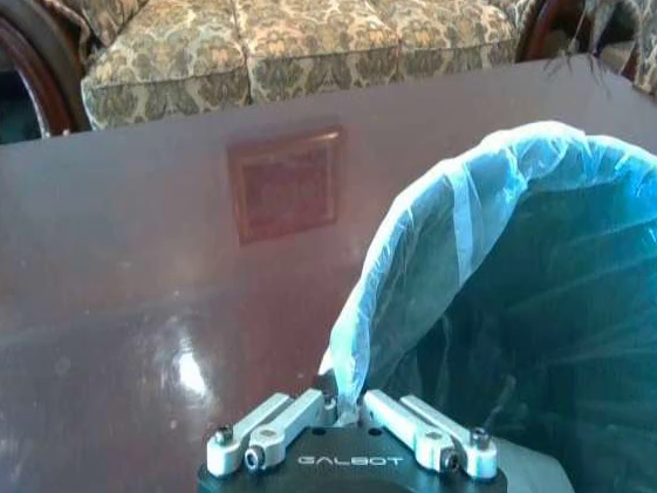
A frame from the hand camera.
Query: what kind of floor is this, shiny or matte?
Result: Shiny, reddish-brown.
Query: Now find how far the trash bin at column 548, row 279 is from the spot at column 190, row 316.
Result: Around 463 millimeters, point to point.
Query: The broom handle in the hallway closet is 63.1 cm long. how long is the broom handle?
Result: 63.1 cm
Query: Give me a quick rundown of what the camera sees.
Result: The gripper is at the bottom of the frame, by the rim of an open container with a translucent plastic liner. Behind it is a glossy surface with reflections on it, and a patterned sofa runs along the top of the view.
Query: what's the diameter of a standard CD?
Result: 12 cm
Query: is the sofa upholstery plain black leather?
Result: No, it's patterned fabric.
